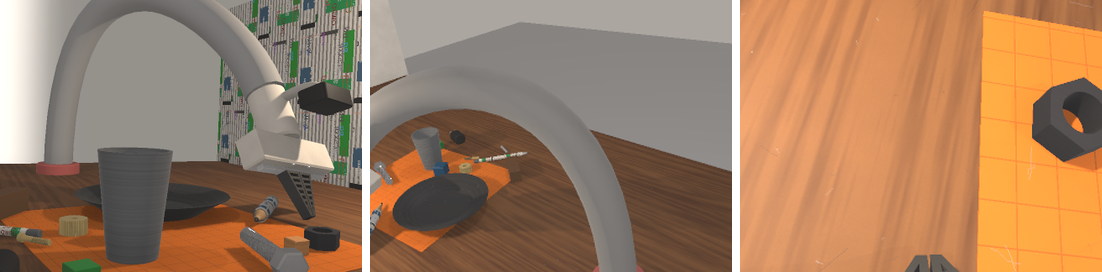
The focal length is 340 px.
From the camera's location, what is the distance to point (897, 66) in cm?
17.0

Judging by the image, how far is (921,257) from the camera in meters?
0.12

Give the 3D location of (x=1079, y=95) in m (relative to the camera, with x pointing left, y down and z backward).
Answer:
(-0.073, -0.019, -0.164)

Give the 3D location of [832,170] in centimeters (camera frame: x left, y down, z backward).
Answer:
(3.8, 1.5, -14.5)

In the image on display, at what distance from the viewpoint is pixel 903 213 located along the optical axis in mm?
143

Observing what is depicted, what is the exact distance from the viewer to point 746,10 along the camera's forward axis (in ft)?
0.55

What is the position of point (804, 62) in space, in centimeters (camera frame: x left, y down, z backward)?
(5.6, -3.5, -16.2)

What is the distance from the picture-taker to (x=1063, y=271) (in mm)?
145

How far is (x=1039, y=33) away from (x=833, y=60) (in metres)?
0.11

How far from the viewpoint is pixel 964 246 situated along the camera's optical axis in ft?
0.47

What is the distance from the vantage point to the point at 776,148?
14.4 cm

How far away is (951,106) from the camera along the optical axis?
0.17 meters

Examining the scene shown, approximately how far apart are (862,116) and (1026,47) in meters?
0.10

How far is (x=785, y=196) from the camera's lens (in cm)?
13.7
